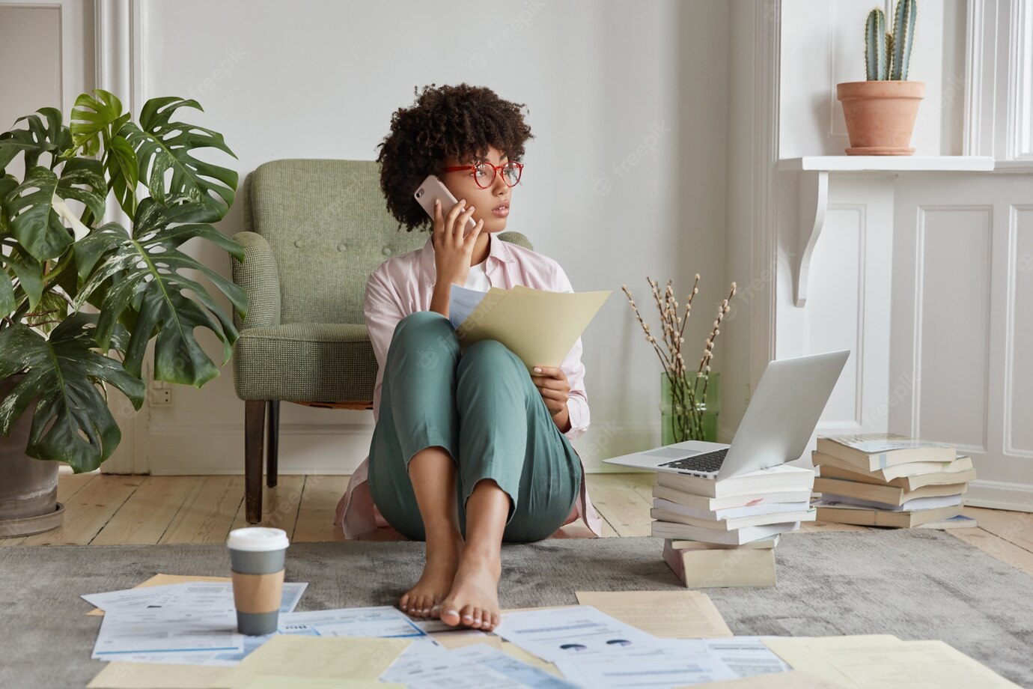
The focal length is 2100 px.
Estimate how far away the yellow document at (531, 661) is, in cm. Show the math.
Edge pixels: (499, 643), (563, 676)
Real size ≈ 12.3 cm
Size in pixels = √((563 − 499)² + (676 − 643)²) = 72 px
Depth = focal length × real size / size in pixels = 2100 × 12.3 / 72 = 358.8 cm
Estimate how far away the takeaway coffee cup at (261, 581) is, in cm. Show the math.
Edge pixels: (258, 527), (258, 636)
Real size ≈ 18.8 cm
Size in pixels = 636 − 527 = 109 px
Depth = focal length × real size / size in pixels = 2100 × 18.8 / 109 = 362.2 cm
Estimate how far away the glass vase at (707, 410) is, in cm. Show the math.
Edge pixels: (663, 371), (663, 445)
Real size ≈ 18.3 cm
Size in pixels = 445 − 371 = 74 px
Depth = focal length × real size / size in pixels = 2100 × 18.3 / 74 = 519.3 cm
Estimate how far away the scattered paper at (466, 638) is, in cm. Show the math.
Edge pixels: (434, 639), (499, 637)
Real size ≈ 11.4 cm
Size in pixels = √((499 − 434)² + (639 − 637)²) = 65 px
Depth = focal length × real size / size in pixels = 2100 × 11.4 / 65 = 368.3 cm
